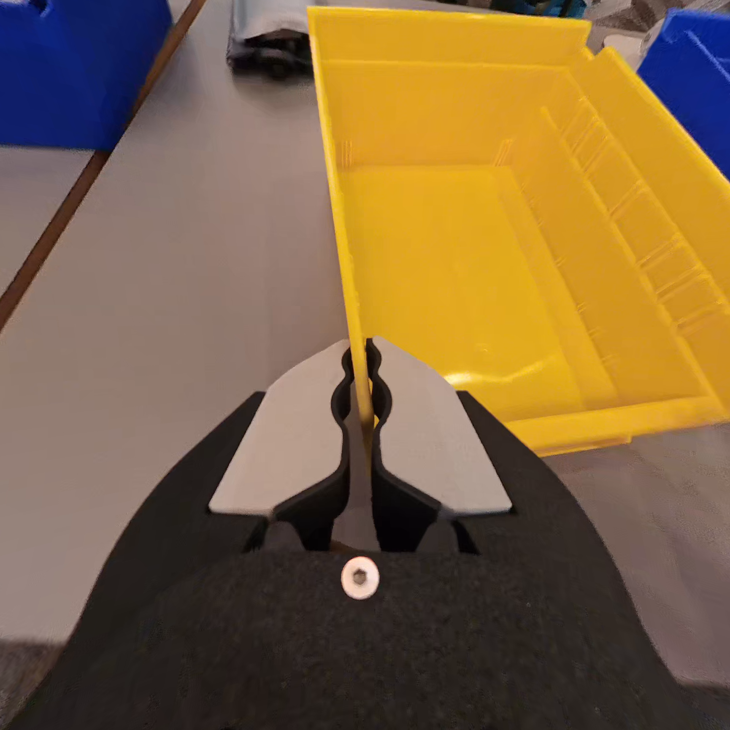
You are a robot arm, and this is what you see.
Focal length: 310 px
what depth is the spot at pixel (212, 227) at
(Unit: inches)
It's 10 inches away.

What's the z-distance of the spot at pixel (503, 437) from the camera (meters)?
Roughly 0.08 meters from the viewpoint.

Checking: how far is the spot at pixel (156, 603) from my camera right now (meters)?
I'd estimate 0.05 meters.

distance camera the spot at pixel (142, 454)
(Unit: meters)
Close to 0.19 meters.

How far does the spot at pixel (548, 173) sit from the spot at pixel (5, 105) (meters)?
Estimated: 0.47 meters.

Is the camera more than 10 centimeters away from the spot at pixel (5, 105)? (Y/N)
Y

